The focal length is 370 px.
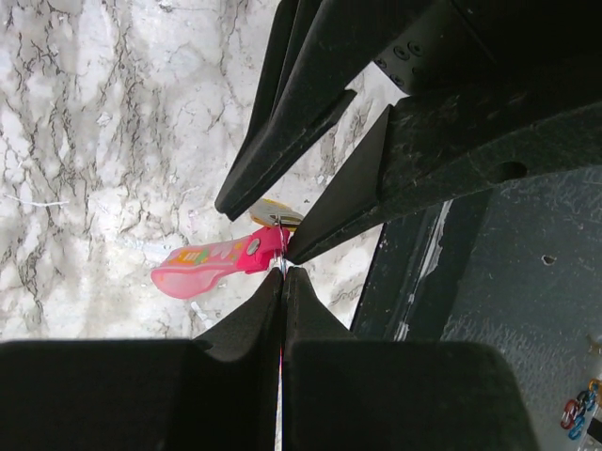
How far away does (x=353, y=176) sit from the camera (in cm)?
12.6

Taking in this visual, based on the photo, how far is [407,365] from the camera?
0.032 m

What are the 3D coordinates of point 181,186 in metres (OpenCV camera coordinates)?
(-0.107, -0.038, 0.318)

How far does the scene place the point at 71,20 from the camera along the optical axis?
26.7cm

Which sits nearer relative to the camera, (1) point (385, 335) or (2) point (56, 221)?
(2) point (56, 221)

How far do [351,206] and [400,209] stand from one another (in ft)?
0.051

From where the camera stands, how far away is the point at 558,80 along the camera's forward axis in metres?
0.074

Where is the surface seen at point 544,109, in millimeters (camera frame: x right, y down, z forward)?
(50, -25, 76)

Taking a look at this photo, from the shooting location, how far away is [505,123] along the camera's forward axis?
8.2 centimetres

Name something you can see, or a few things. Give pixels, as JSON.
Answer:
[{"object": "pink key", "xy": [217, 264]}, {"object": "thin wire keyring", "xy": [280, 260]}, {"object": "yellow-headed key", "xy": [277, 212]}]

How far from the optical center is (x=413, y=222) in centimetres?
40.3

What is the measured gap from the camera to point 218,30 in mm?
300

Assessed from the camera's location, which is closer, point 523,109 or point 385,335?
point 523,109

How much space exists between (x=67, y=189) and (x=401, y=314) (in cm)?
35.6

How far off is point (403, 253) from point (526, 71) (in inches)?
13.13

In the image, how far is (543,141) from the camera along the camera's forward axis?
3.15 inches

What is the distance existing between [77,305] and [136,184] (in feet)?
0.384

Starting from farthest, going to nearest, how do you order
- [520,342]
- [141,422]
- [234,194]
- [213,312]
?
[520,342] → [213,312] → [234,194] → [141,422]
